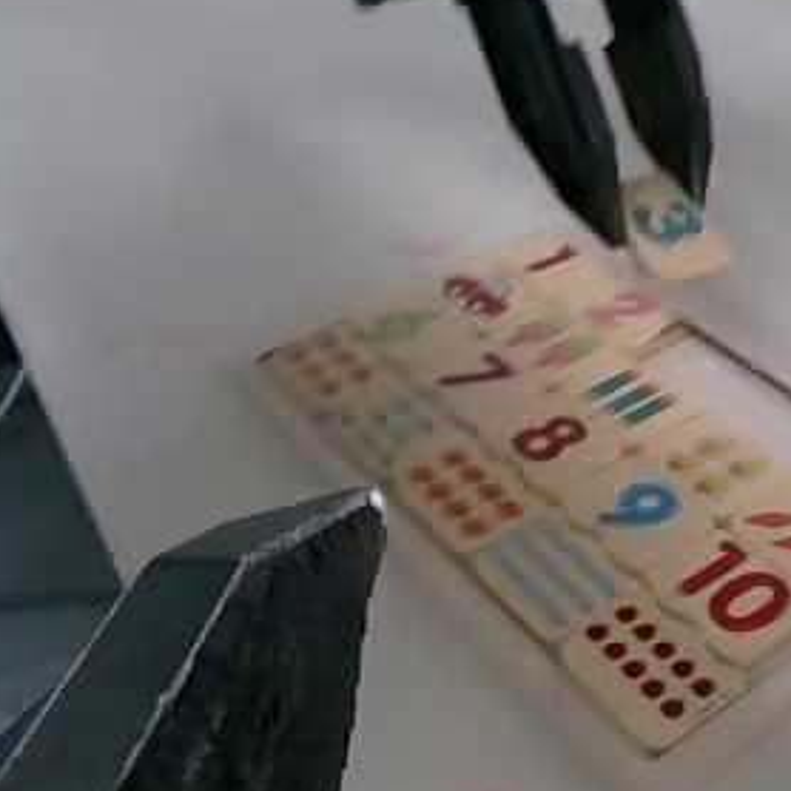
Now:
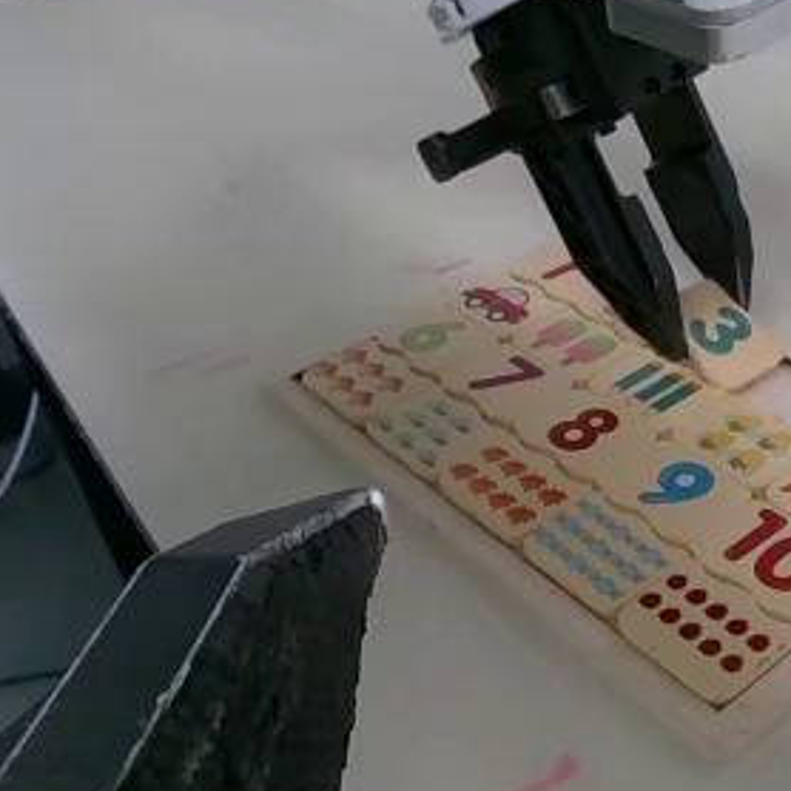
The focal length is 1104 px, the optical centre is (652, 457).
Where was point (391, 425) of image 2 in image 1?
[353, 418]
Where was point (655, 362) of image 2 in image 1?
[632, 370]
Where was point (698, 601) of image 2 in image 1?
[646, 637]
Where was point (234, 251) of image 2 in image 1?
[217, 215]
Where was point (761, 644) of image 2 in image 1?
[705, 689]
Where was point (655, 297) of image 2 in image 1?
moved
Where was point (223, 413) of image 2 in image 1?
[185, 391]
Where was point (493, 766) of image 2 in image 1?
out of view
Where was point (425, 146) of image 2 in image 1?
moved
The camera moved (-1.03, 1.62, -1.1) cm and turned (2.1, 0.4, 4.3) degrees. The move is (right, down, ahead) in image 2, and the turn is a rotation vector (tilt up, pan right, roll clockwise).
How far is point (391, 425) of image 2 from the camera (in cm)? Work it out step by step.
Same point in image 1: (353, 418)
Lens distortion: small
With the camera's turn undone = (353, 418) rotated by (-2.1, -0.4, -4.3) degrees = (344, 481)
Parallax in y = 481 - 425 = 56 px
Pixels from centre = 481 - 457 = 24 px
Depth = (focal length * move down - pixels from centre * move ahead) / parallax = (1104 * 1.62 - 24 * (-1.1)) / 56 = (1788.48 - (-26.4)) / 56 = 1814.88 / 56 = 32.4 cm
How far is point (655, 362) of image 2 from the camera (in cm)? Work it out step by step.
Same point in image 1: (632, 370)
Lens distortion: small
With the camera's turn undone = (632, 370) rotated by (-2.1, -0.4, -4.3) degrees = (619, 413)
Parallax in y = 413 - 362 = 51 px
Pixels from centre = 413 - 457 = -44 px
Depth = (focal length * move down - pixels from centre * move ahead) / parallax = (1104 * 1.62 - (-44) * (-1.1)) / 51 = (1788.48 - 48.4) / 51 = 1740.08 / 51 = 34.1 cm
